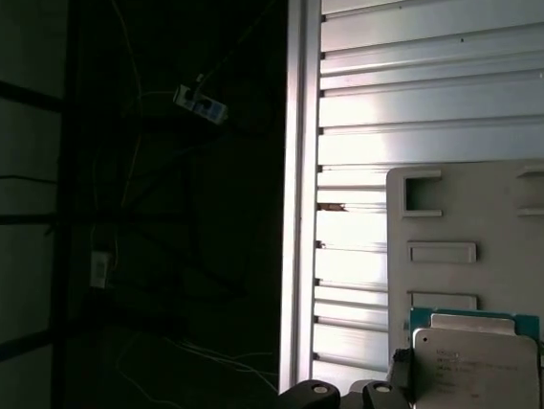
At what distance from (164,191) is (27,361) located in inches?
37.65

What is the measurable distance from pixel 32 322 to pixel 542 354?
1.844 meters

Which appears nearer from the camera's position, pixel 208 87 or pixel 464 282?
pixel 464 282

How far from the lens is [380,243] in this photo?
287 millimetres

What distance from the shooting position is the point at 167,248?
1.355m

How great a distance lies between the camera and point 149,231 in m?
1.378

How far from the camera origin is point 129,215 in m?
1.408

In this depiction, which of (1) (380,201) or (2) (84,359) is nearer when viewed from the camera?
(1) (380,201)

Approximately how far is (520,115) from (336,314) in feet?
0.639

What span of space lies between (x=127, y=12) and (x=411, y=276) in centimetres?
155.5

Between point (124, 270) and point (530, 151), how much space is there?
1388 mm

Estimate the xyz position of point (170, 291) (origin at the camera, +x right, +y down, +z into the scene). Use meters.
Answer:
(-0.366, 0.315, 1.350)

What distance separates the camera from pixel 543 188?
0.832 ft

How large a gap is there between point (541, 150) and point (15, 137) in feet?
5.586

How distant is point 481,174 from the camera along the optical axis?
26.6cm

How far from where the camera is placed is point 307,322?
302 millimetres

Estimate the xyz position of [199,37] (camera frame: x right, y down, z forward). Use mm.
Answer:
(-259, -591, 1357)

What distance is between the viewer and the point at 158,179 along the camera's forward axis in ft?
4.508

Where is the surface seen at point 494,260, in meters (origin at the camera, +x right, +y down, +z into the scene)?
(0.155, 0.039, 0.264)

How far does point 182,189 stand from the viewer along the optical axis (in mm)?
1340
